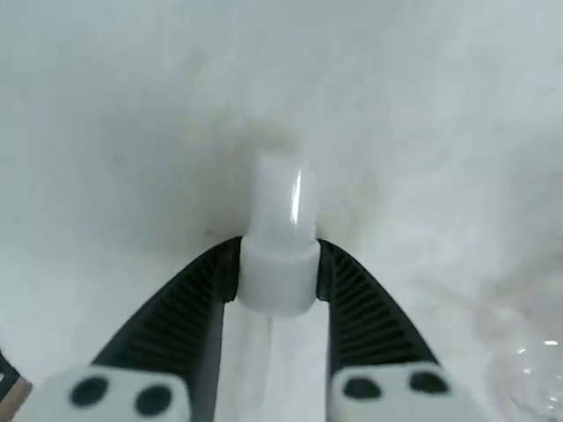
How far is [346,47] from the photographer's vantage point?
0.386 feet

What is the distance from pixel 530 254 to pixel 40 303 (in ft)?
0.57

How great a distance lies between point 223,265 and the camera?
0.387 feet

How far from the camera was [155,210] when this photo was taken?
0.436 ft

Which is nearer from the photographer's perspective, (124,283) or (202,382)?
(202,382)

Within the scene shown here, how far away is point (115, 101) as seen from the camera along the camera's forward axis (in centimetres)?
12.2

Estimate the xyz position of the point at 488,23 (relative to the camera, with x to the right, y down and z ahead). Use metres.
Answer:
(0.058, -0.055, 0.116)

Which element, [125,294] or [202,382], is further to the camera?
[125,294]

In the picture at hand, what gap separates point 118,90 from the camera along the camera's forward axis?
0.399 feet

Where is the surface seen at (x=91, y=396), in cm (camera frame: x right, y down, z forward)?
(-3.5, 3.3, 7.0)

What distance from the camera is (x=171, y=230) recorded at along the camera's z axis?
0.14m

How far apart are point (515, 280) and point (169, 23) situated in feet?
0.46

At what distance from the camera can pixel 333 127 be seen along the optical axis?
0.409 feet

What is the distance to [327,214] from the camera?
0.435 ft

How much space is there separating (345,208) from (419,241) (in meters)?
0.03

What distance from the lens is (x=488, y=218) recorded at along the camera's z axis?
0.13 meters

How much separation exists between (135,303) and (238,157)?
0.214 ft

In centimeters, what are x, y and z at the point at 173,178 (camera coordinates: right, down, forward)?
(-3.8, -1.1, 13.0)

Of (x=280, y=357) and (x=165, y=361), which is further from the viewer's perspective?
(x=280, y=357)

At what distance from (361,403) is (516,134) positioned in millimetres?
99
